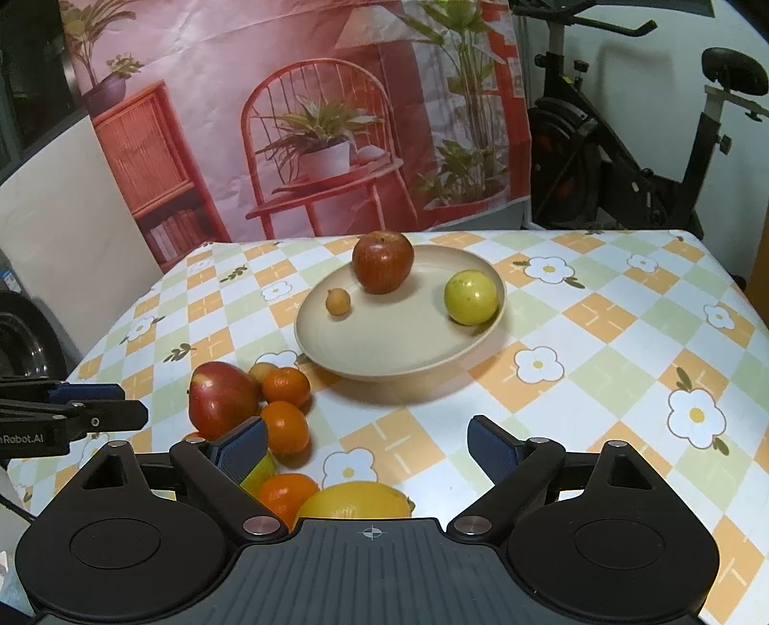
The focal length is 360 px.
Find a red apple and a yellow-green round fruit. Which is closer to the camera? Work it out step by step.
Red apple: pixel (383, 256), depth ~ 34.0 cm
Yellow-green round fruit: pixel (471, 300), depth ~ 28.5 cm
Depths: 28.5 < 34.0
Answer: yellow-green round fruit
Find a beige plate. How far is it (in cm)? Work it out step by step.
Location: (393, 335)
Edge pixels: (297, 341), (505, 286)
Apparent size = sqrt((505 - 297)**2 + (341 - 286)**2) = 215 px
Physical size ~ 19.2 cm
Depth = focal length * physical size / apparent size = 360 * 19.2 / 215 = 32.1 cm
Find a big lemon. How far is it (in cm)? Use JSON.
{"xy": [348, 500], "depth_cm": 16.5}
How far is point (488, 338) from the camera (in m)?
0.295
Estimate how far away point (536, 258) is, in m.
0.370
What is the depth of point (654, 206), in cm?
74.1
